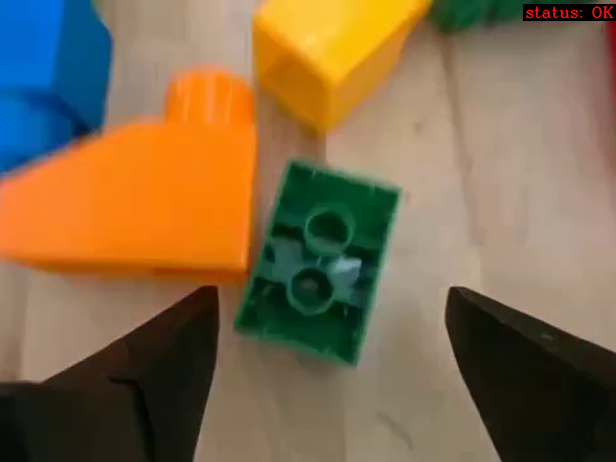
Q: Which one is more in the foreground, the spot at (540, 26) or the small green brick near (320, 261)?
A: small green brick near (320, 261)
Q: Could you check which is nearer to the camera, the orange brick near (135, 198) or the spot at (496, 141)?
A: orange brick near (135, 198)
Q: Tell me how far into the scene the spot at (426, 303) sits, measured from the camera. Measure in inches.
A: 4.9
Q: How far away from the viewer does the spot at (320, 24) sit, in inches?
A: 4.2
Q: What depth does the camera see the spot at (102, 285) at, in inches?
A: 4.8
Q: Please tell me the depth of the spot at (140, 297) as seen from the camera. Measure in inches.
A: 4.8
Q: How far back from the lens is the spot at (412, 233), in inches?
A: 5.1
